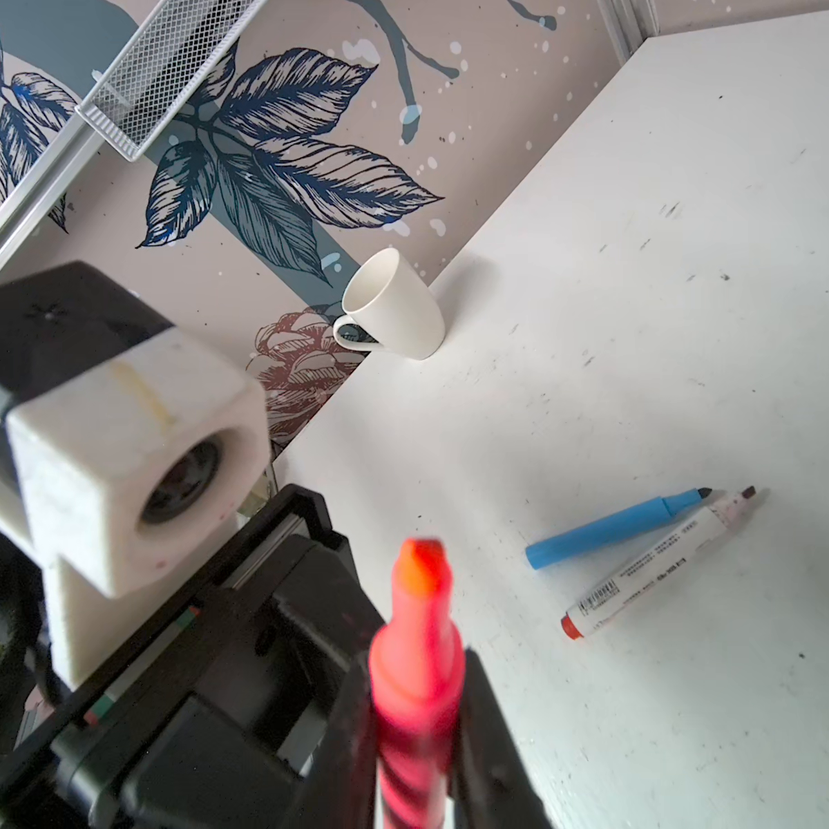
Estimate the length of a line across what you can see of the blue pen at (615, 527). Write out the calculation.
True span ≈ 11.7 cm
Edges: (528, 560), (710, 492)
Apparent span = √((710 − 528)² + (560 − 492)²) = 194 px
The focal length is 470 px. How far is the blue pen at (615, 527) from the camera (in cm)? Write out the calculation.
Depth = focal length × true span ÷ apparent span = 470 × 11.7 ÷ 194 = 28.3 cm
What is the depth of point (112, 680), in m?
0.113
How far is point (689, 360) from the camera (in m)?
0.331
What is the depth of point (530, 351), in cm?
43.8
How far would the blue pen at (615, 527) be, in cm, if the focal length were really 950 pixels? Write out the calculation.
Depth = focal length × true span ÷ apparent span = 950 × 11.7 ÷ 194 = 57.3 cm
